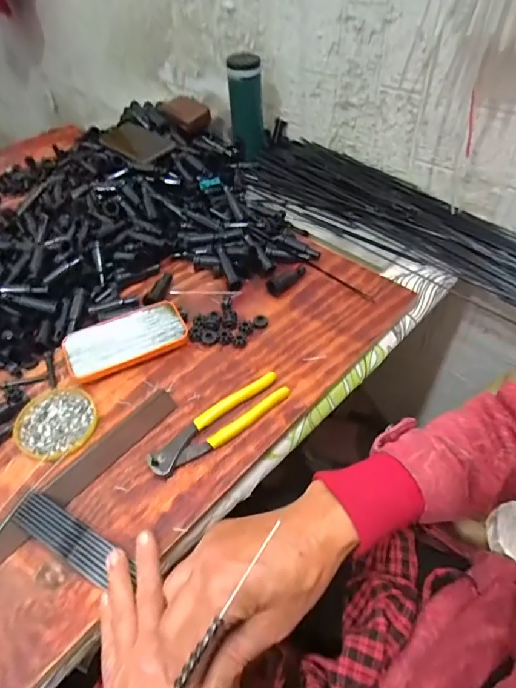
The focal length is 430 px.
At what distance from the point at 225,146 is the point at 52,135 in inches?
17.10

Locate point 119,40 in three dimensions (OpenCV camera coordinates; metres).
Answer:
(-0.351, -0.769, 1.098)

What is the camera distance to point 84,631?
1.144ft

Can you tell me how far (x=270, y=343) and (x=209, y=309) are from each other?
11.6 cm

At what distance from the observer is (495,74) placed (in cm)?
53.0

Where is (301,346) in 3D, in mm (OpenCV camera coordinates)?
(54, 3, 543)

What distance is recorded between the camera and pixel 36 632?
0.350 m

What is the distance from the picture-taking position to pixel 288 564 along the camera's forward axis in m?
0.274

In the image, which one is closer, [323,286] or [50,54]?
[323,286]

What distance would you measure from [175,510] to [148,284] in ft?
1.135

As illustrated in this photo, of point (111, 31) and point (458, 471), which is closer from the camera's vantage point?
point (458, 471)

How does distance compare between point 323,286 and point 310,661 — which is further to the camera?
point 323,286

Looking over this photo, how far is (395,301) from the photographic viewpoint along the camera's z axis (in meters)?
0.595

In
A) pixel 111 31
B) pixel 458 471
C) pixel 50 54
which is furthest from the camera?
pixel 50 54

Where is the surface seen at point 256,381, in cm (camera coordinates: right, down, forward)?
(-0.2, 4.3, 49.5)

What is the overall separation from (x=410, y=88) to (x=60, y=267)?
1.960 feet

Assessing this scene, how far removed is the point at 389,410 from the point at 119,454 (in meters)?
0.950

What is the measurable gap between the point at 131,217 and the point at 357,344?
1.368 feet

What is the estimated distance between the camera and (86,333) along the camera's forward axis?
1.797 feet

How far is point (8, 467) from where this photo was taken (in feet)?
1.464

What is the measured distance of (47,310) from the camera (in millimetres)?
563

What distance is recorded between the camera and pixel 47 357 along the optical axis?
54.1 centimetres

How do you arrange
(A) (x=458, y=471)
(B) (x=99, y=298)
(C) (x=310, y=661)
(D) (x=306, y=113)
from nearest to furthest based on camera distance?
(A) (x=458, y=471)
(C) (x=310, y=661)
(B) (x=99, y=298)
(D) (x=306, y=113)
